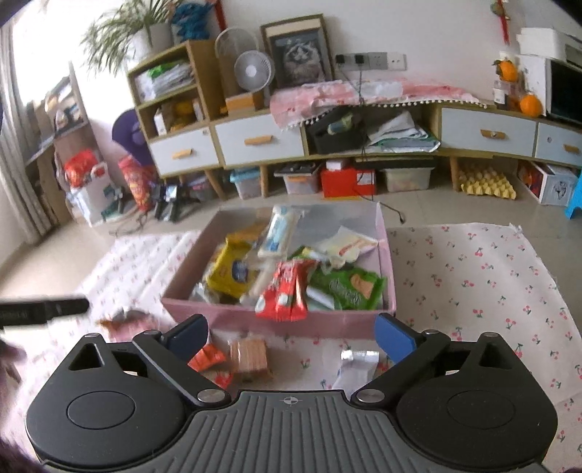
Seen from the camera, the point at (232, 302) lies at a depth of 12.0 inches.
The distance from the camera to the point at (358, 246) is 13.4 inches.
Straight-line distance, the point at (358, 246) to the point at (232, 302): 6.7 inches.
The real-world distance between the point at (451, 263) and the point at (291, 26) is approximately 46.1 inches.
Along the camera's viewing axis, the point at (187, 155) is 44.3 inches out.
The photo places the point at (111, 171) at a depth of 61.1 inches.
